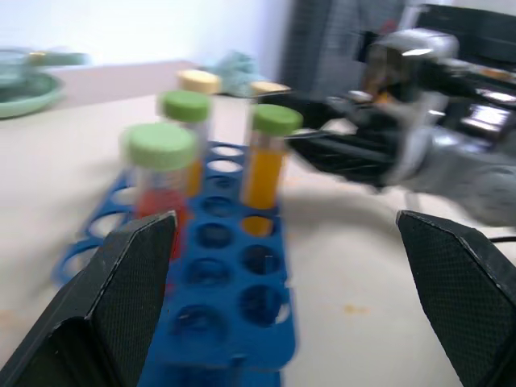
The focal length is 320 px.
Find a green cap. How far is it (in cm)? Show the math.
Location: (275, 120)
Edge pixels: (253, 117), (300, 125)
Apparent span = √((300 − 253)² + (125 − 117)²) = 48 px
Actual span ≈ 3.4 cm
Distance from the camera = focal length × actual span / apparent span = 320 × 3.4 / 48 = 22.7 cm
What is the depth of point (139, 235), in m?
0.075
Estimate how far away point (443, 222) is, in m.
0.081
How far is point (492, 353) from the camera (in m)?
0.061
